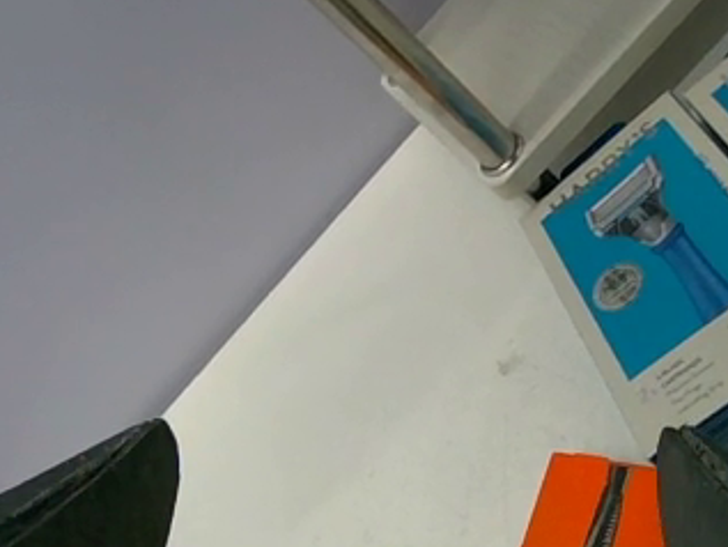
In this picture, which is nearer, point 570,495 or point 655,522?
point 655,522

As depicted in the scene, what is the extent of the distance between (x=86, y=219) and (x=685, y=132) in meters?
0.428

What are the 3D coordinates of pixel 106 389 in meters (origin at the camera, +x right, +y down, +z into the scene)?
(-0.208, 0.095, 0.754)

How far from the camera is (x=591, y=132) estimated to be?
0.547m

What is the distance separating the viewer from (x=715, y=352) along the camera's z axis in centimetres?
39.0

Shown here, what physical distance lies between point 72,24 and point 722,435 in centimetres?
47.7

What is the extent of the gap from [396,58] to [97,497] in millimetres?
383

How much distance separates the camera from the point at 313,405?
637 millimetres

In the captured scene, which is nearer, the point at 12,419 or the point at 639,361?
the point at 639,361

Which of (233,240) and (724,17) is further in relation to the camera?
(233,240)

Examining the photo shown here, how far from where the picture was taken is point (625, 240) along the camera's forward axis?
46.4 cm

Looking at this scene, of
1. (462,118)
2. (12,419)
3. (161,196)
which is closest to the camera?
(462,118)

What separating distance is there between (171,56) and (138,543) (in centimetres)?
55.6

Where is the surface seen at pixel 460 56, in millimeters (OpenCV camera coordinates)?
(65, -144, 608)

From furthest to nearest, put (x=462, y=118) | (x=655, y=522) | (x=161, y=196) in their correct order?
(x=161, y=196), (x=462, y=118), (x=655, y=522)

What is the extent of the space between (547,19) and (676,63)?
0.083m

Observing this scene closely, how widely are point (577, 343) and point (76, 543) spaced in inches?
16.37

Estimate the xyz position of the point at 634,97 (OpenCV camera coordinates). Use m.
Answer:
(0.166, -0.107, 0.545)

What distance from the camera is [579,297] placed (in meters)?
0.466

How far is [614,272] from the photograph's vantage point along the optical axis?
18.02 inches

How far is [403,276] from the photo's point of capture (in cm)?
63.8

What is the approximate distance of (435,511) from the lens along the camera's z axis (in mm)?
508

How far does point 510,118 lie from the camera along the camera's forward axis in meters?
0.534
